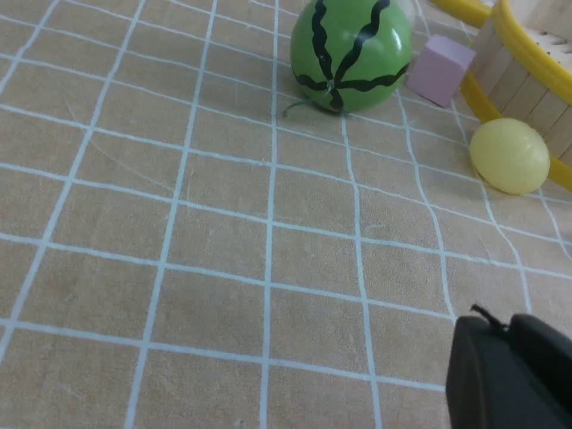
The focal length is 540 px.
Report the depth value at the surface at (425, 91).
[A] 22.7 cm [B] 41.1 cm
[B] 41.1 cm
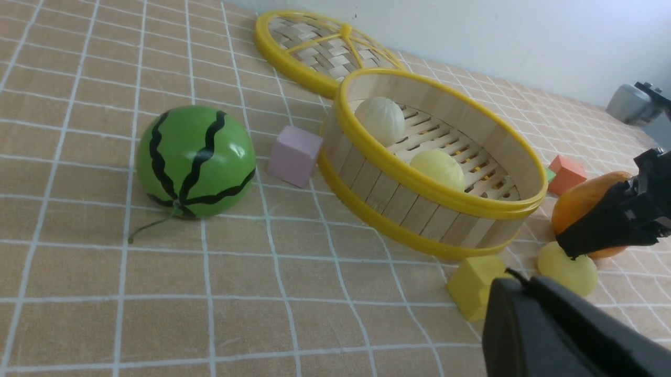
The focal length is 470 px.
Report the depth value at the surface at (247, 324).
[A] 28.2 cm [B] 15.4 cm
[A] 28.2 cm
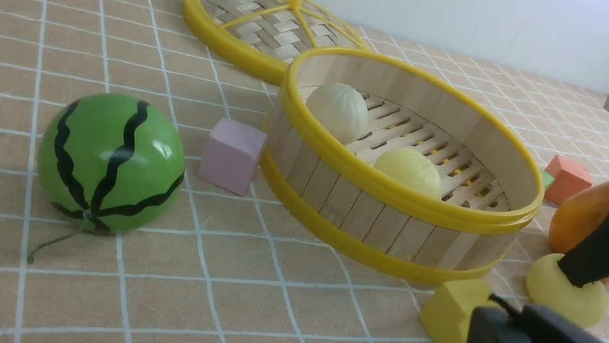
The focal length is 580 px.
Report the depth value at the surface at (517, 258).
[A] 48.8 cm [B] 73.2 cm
[A] 48.8 cm
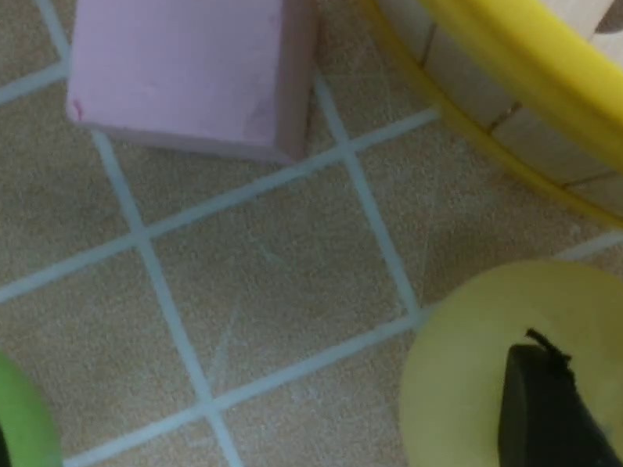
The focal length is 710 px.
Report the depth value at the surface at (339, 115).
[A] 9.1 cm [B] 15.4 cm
[B] 15.4 cm
